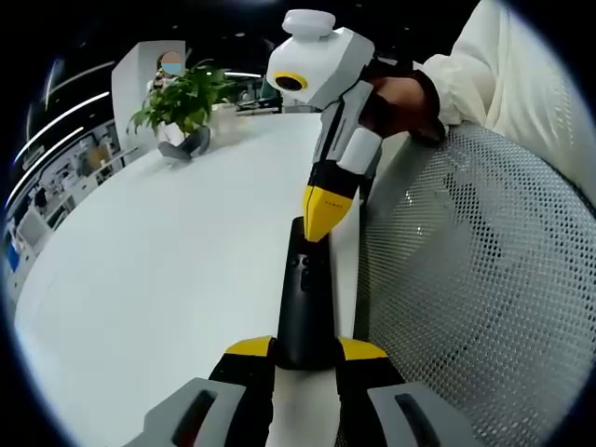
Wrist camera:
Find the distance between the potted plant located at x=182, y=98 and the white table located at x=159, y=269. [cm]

54.2

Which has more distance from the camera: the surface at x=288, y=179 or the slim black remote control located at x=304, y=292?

surface at x=288, y=179

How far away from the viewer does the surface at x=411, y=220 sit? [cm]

16.7

